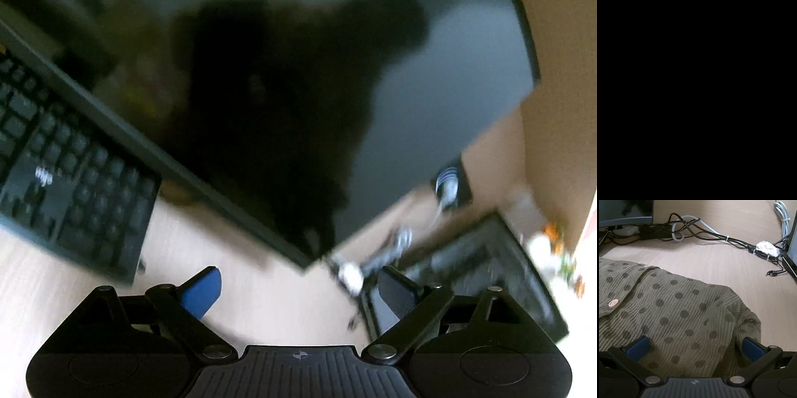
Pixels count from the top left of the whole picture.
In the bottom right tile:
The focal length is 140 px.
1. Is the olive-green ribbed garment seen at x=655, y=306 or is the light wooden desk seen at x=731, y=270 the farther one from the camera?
the light wooden desk
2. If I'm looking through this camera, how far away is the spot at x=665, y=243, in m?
0.396m
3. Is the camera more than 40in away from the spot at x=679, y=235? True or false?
false
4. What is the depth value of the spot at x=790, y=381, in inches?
1.9in
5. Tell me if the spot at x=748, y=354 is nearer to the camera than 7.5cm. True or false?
false
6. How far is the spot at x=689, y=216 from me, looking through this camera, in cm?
38.5cm
